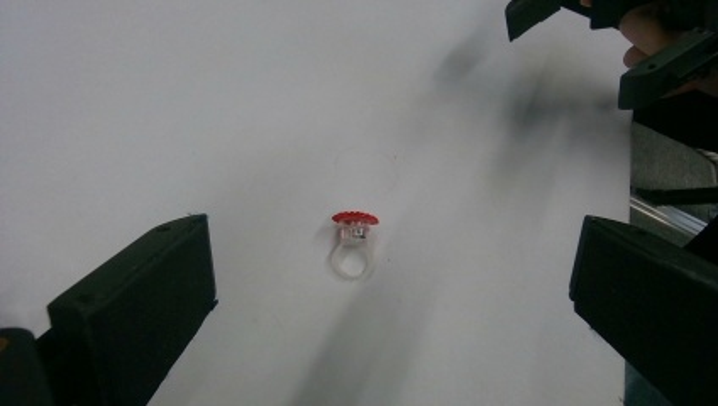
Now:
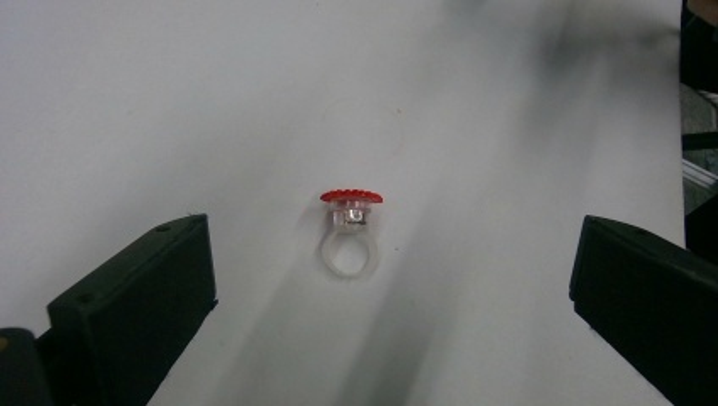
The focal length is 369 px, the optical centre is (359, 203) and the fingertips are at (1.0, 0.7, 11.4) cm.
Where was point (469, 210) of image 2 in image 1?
[448, 232]
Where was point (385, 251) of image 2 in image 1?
[379, 261]
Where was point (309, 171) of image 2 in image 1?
[322, 200]
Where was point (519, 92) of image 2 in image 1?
[492, 143]
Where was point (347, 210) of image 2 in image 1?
[352, 227]
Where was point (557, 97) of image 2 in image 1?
[525, 147]
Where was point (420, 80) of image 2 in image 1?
[412, 134]
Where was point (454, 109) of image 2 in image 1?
[439, 155]
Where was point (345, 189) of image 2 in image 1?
[350, 211]
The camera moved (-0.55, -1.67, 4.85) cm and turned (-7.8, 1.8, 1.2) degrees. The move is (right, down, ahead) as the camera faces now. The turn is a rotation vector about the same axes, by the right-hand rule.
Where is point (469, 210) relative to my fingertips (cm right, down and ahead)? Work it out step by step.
In image 1: (448, 232)
Lens distortion: small
Without the rotation = (448, 232) rotated by (7.8, -1.8, -1.2) degrees = (436, 180)
Parallax in x = 436 - 469 = -33 px
Pixels from centre = 436 - 359 = 77 px
Depth = (focal length * move right - pixels from centre * move ahead) / parallax = (369 * (-0.55) - 77 * 4.85) / (-33) = (-202.95 - 373.45) / (-33) = -576.4 / (-33) = 17.5 cm
Right of the camera = (x - centre x) * depth / focal length = (469 - 359) * 17.5 / 369 = 5.2 cm
Down from the camera = (y - centre y) * depth / focal length = (210 - 203) * 17.5 / 369 = 0.3 cm
From the fingertips = (right, down, depth) - fingertips = (5.2, 0.3, 17.5) - (1.0, 0.7, 11.4) = (4.2, -0.4, 6.1) cm
Between the fingers? no
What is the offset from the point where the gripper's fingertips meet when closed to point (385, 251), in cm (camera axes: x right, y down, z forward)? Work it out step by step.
In image 1: (379, 261)
Lens distortion: small
Without the rotation = (379, 261) rotated by (7.8, -1.8, -1.2) degrees = (368, 210)
Parallax in y = 210 - 251 = -41 px
Pixels from centre = 210 - 203 = 7 px
Depth = (focal length * move down - pixels from centre * move ahead) / parallax = (369 * (-1.67) - 7 * 4.85) / (-41) = (-616.23 - 33.95) / (-41) = -650.18 / (-41) = 15.9 cm
Right of the camera = (x - centre x) * depth / focal length = (385 - 359) * 15.9 / 369 = 1.1 cm
Down from the camera = (y - centre y) * depth / focal length = (251 - 203) * 15.9 / 369 = 2.1 cm
From the fingertips = (right, down, depth) - fingertips = (1.1, 2.1, 15.9) - (1.0, 0.7, 11.4) = (0.1, 1.4, 4.5) cm
Between the fingers? no
